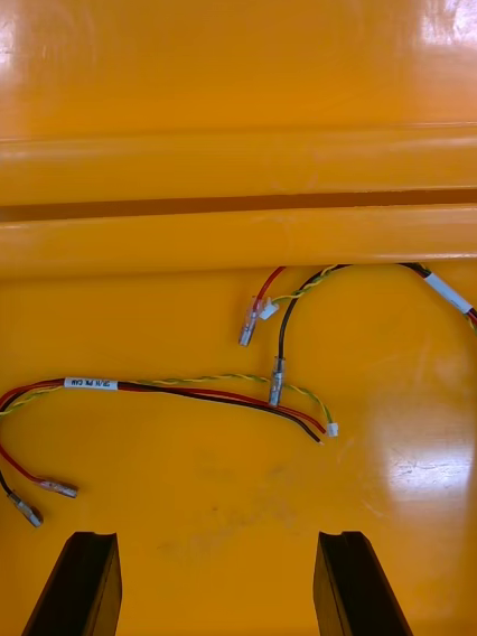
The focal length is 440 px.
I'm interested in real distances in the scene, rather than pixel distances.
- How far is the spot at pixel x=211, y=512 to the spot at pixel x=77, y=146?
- 183 millimetres
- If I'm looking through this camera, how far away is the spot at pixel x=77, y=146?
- 109 millimetres
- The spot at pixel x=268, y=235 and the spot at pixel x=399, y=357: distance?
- 112 millimetres
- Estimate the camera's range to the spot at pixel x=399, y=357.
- 200 millimetres
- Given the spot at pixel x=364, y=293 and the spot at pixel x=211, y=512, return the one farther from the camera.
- The spot at pixel x=211, y=512
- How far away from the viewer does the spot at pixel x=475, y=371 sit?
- 204 millimetres
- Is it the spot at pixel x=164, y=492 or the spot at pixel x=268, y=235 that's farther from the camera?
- The spot at pixel x=164, y=492
